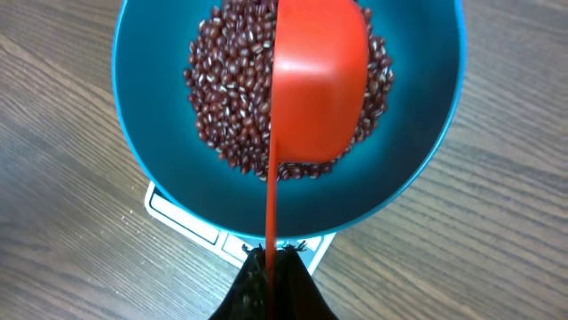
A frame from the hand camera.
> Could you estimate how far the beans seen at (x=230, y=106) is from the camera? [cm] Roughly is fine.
18
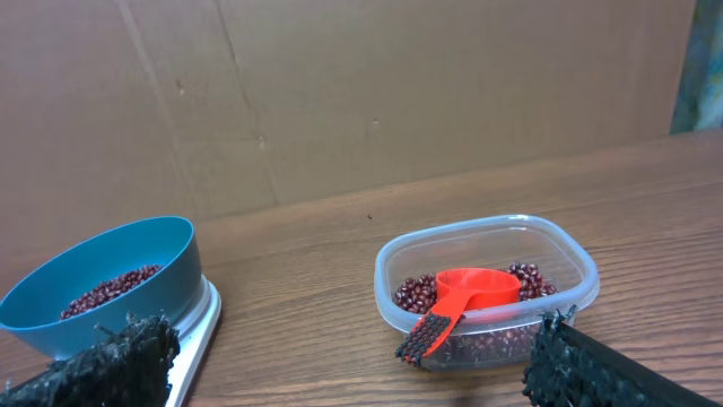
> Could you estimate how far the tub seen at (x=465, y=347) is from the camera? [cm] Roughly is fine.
25
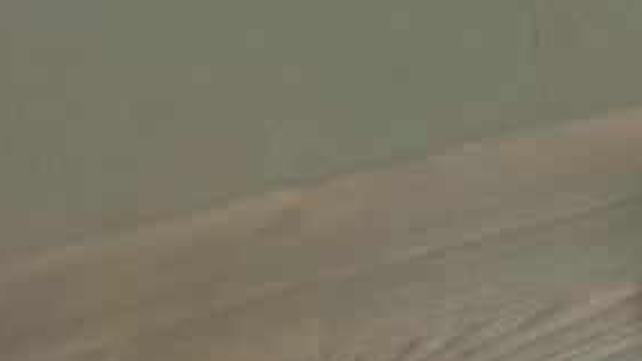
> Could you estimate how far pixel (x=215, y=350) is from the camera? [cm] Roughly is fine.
44
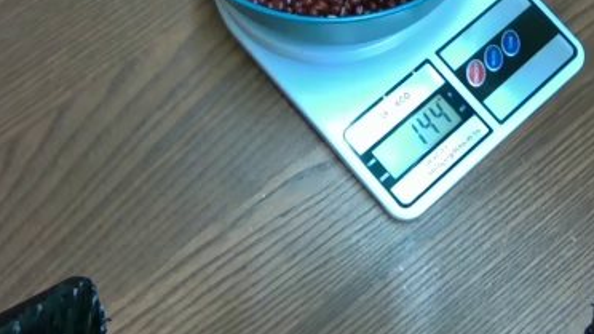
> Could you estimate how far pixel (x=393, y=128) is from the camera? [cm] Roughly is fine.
28
